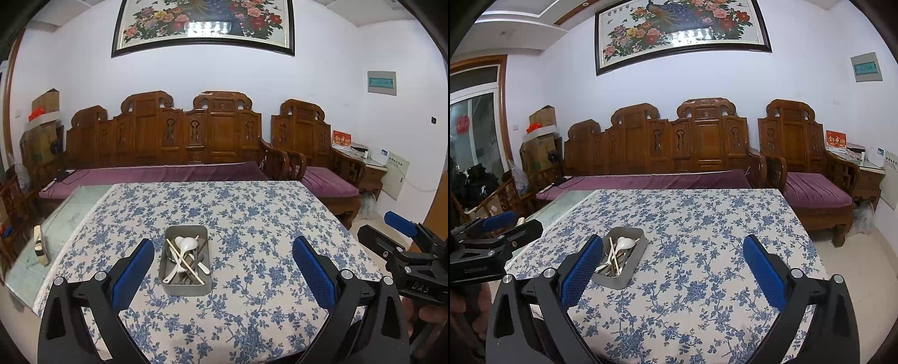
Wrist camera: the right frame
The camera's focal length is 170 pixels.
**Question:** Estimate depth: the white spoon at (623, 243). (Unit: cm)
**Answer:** Approx. 50.6 cm

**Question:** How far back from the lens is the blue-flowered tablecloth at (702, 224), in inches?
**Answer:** Approx. 24.1 in

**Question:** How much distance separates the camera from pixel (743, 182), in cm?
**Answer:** Approx. 118.6 cm

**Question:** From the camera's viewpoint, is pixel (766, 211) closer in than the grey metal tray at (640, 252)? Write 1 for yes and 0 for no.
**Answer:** 0

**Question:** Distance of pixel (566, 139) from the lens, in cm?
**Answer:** Approx. 190.4 cm

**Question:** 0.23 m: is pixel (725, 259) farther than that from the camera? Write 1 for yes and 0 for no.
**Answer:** 1

